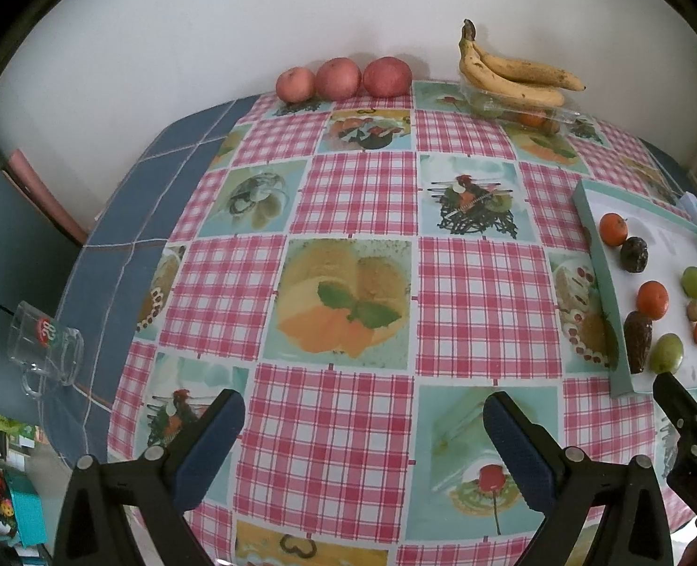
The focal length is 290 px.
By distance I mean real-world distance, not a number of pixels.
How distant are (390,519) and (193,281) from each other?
0.902ft

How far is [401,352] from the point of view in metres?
0.201

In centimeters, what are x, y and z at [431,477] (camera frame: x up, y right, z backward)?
(-12.8, 5.4, -15.3)

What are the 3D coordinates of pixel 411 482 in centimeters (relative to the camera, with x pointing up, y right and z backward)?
(-13.1, 4.1, -15.3)

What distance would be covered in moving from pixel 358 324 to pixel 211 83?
60.4cm

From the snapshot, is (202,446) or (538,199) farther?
(538,199)

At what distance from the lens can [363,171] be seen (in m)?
0.300

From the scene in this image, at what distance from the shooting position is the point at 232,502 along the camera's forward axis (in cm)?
15.5

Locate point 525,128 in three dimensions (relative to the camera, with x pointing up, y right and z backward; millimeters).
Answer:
(233, 251, -317)

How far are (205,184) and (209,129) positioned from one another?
195mm

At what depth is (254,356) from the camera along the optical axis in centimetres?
21.7

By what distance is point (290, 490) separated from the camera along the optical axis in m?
0.158

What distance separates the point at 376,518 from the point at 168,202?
1.439 feet

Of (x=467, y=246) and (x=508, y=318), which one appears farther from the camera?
(x=467, y=246)

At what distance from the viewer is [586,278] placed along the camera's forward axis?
0.202 metres

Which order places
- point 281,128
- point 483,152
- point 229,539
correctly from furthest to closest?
point 281,128 > point 483,152 > point 229,539

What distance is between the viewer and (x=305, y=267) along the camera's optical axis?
0.822 ft

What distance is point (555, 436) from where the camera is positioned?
14.9 centimetres

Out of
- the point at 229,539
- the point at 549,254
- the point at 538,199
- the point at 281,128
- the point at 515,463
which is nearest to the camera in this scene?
the point at 515,463

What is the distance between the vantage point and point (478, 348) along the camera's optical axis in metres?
0.194

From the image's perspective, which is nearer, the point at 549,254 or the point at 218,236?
the point at 549,254

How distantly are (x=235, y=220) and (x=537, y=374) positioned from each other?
0.322 metres

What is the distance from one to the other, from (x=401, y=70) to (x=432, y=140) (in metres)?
0.159
